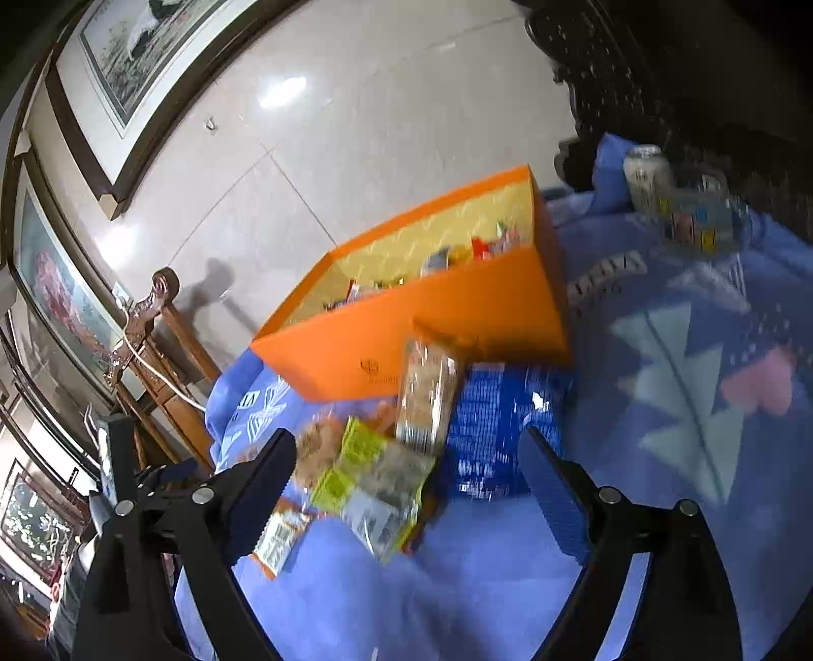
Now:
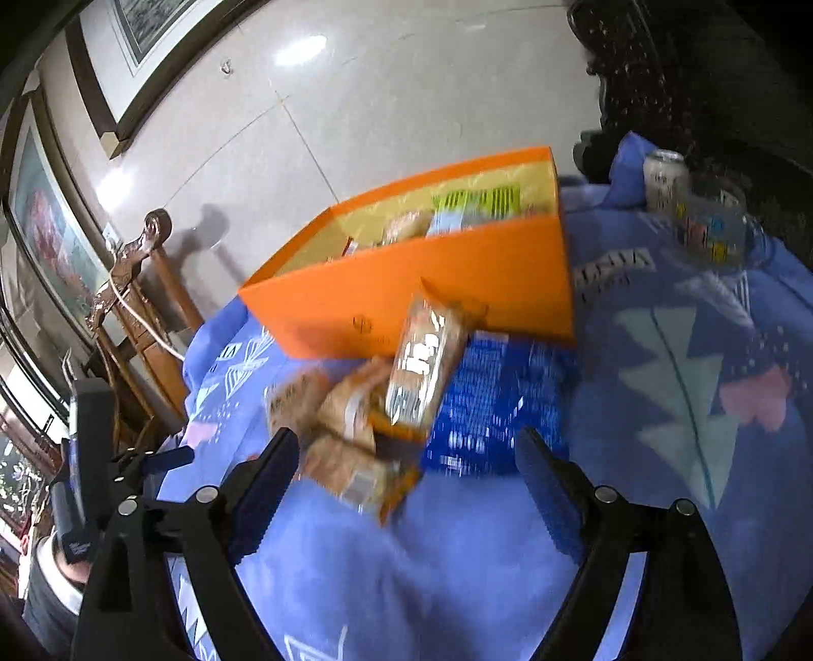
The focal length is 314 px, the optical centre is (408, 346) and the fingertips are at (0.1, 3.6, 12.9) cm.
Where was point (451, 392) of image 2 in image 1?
[456, 423]
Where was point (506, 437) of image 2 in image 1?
[511, 460]
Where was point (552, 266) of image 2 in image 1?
[539, 290]
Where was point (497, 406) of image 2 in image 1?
[500, 431]
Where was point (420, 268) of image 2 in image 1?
[416, 309]
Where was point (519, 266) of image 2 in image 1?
[507, 295]
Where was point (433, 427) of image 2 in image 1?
[442, 458]
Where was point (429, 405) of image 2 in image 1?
[436, 438]
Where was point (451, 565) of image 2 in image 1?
[470, 583]
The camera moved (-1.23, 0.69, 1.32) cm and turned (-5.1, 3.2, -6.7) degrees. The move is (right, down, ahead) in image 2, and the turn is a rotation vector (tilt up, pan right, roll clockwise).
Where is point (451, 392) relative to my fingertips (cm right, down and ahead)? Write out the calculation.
In image 1: (456, 423)
Lens distortion: small
Without the rotation = (456, 423) rotated by (5.1, -3.2, 6.7) degrees = (430, 398)
Disparity in x = 430 − 451 = -21 px
Pixels from centre = 430 − 408 = 22 px
Depth = (focal length × move right − pixels from centre × move ahead) / disparity = (314 × (-1.23) − 22 × 1.32) / (-21) = (-386.22 − 29.04) / (-21) = -415.26 / (-21) = 19.8 cm
Right of the camera = (x − centre x) × depth / focal length = (451 − 408) × 19.8 / 314 = 2.7 cm
Down from the camera = (y − centre y) × depth / focal length = (392 − 346) × 19.8 / 314 = 2.9 cm
From the fingertips = (right, down, depth) − fingertips = (2.7, 2.9, 19.8) − (0.1, 3.6, 12.9) = (2.6, -0.7, 6.9) cm
Would the fingertips close on that exact spot? no
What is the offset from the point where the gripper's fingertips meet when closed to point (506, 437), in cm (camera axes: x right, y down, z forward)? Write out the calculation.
In image 1: (511, 460)
Lens distortion: small
Without the rotation = (511, 460) rotated by (5.1, -3.2, 6.7) degrees = (478, 437)
Disparity in x = 478 − 506 = -28 px
Pixels from centre = 478 − 408 = 70 px
Depth = (focal length × move right − pixels from centre × move ahead) / disparity = (314 × (-1.23) − 70 × 1.32) / (-28) = (-386.22 − 92.4) / (-28) = -478.62 / (-28) = 17.1 cm
Right of the camera ≈ 5.7 cm
Down from the camera ≈ 5.3 cm
From the fingertips = (right, down, depth) − fingertips = (5.7, 5.3, 17.1) − (0.1, 3.6, 12.9) = (5.6, 1.7, 4.2) cm
Would the fingertips close on that exact spot? no
